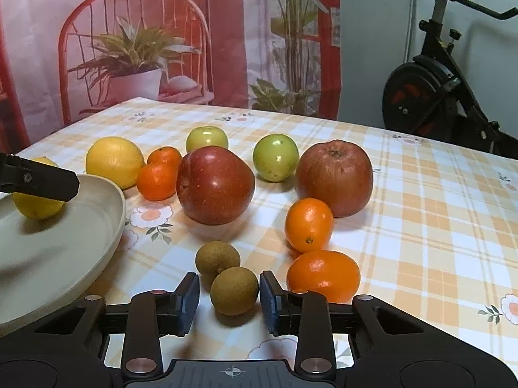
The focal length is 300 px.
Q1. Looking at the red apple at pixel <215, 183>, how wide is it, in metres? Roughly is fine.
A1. 0.06 m

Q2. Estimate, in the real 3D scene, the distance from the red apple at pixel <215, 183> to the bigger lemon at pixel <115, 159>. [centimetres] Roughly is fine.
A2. 12 cm

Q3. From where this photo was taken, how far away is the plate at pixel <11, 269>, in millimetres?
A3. 199 mm

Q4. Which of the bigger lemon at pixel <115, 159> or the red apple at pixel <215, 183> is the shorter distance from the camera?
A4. The red apple

